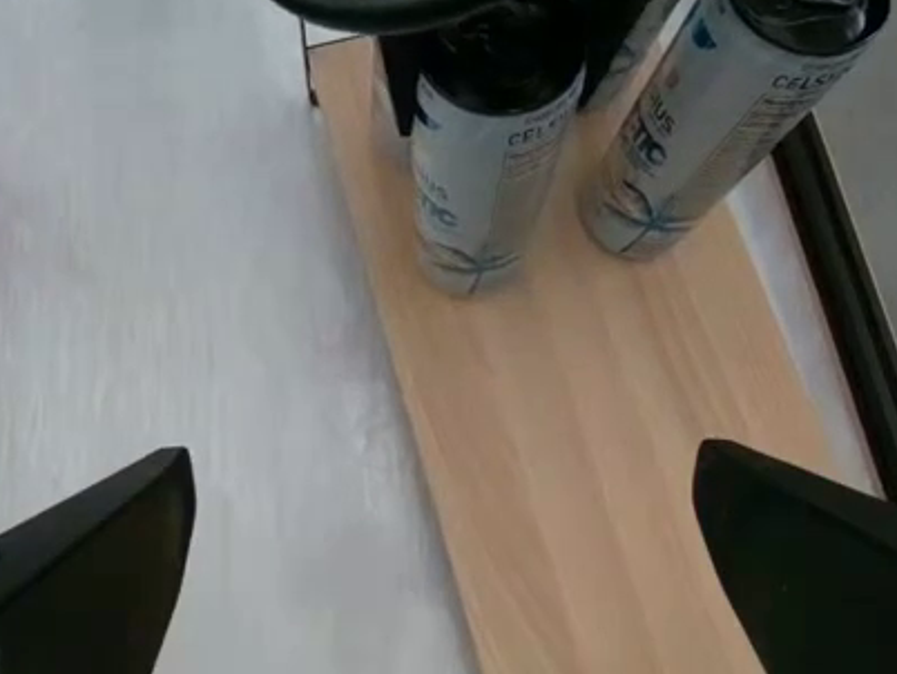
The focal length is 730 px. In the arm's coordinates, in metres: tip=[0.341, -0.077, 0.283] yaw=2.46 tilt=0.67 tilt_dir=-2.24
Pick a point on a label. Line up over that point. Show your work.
Label: at (483, 157)
Where the gripper would land: (403, 572)
Offset right in the image ≈ 0.023 m
Offset up in the image ≈ 0.128 m
Image right, in the arm's axes = (cos(yaw), sin(yaw)) = (cos(2.46), sin(2.46)) = (-0.777, 0.630)
Image up, in the arm's axes = (-sin(yaw), cos(yaw)) = (-0.630, -0.777)
Move = offset right · image right + offset up · image up = 0.023 · (-0.777, 0.630) + 0.128 · (-0.630, -0.777) = (-0.099, -0.085) m
Target = tip + move = (0.341, -0.077) + (-0.099, -0.085) = (0.242, -0.162) m
Length of the move = √((-0.099)² + (-0.085)²) = 0.130 m
Already lined up (within 0.02 m)? 0.130 ≥ 0.02, so no
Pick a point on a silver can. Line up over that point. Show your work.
Silver can: at (782, 25)
Where the gripper would land: (403, 572)
Offset right in the image ≈ 0.118 m
Offset up in the image ≈ 0.161 m
Image right, in the arm's axes = (cos(yaw), sin(yaw)) = (cos(2.46), sin(2.46)) = (-0.777, 0.630)
Image up, in the arm's axes = (-sin(yaw), cos(yaw)) = (-0.630, -0.777)
Move = offset right · image right + offset up · image up = 0.118 · (-0.777, 0.630) + 0.161 · (-0.630, -0.777) = (-0.193, -0.051) m
Target = tip + move = (0.341, -0.077) + (-0.193, -0.051) = (0.148, -0.128) m
Length of the move = √((-0.193)² + (-0.051)²) = 0.200 m
Already lined up (within 0.02 m)? 0.200 ≥ 0.02, so no
